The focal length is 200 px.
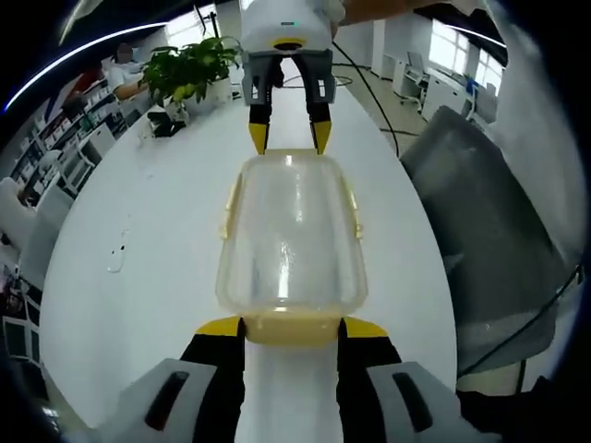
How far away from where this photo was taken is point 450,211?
0.970 ft

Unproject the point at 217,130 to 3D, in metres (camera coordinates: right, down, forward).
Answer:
(-0.212, -0.281, 0.478)

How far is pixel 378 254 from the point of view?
25.8 centimetres

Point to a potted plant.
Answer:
[189,65]

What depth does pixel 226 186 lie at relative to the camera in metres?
0.346

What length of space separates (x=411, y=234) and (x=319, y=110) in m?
0.228

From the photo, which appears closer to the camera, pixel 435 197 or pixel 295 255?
pixel 295 255

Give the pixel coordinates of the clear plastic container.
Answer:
(291,241)

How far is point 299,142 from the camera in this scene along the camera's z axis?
16.05 inches

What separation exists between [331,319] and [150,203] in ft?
1.407

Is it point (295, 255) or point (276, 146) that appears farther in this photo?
point (276, 146)

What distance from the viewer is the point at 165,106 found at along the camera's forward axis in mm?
517

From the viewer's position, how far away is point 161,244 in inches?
11.37

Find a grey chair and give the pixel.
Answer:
(489, 221)

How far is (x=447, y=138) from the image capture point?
259 mm

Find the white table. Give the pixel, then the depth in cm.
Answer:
(138, 185), 38.8 cm

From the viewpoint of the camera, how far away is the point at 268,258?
20.1 cm

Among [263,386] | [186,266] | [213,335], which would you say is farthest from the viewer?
[186,266]

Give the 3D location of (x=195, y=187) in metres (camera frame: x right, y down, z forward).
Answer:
(-0.194, -0.083, 0.353)

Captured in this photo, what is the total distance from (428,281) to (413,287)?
31 mm

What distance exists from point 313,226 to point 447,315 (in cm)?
24.0
